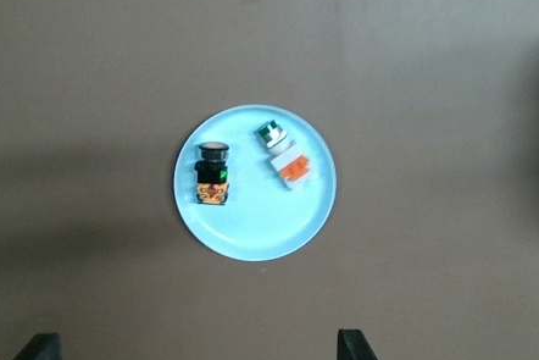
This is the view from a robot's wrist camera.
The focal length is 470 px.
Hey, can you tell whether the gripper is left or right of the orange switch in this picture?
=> Left
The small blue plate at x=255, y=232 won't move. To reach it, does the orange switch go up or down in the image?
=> Down
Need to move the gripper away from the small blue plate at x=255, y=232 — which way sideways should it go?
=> Left
